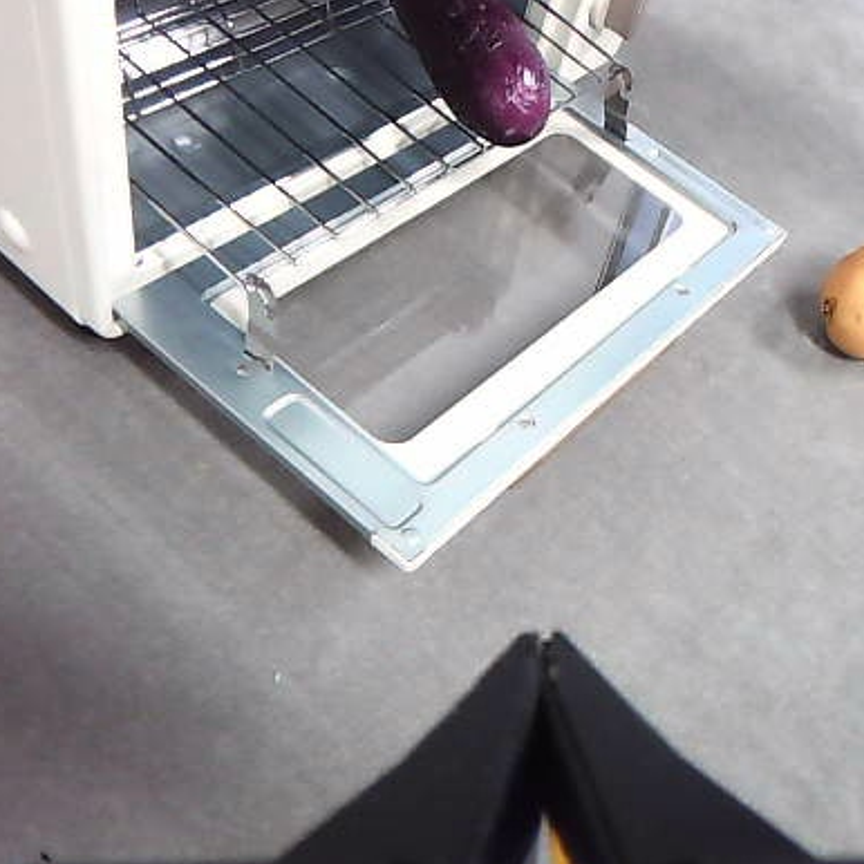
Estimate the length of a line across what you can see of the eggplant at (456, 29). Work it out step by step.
Actual span ≈ 4.2 cm
Edges: (418, 50), (504, 3)
Span in pixels = √((504 - 418)² + (50 - 3)²) = 98 px
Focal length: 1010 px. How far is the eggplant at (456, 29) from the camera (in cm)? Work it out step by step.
Distance from the camera = focal length · actual span / span in pixels = 1010 · 4.2 / 98 = 43.3 cm
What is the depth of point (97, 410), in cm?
42.2
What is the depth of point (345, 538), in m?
0.419
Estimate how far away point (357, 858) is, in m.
0.078
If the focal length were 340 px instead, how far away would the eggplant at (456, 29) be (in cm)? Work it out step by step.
Distance from the camera = focal length · actual span / span in pixels = 340 · 4.2 / 98 = 14.6 cm
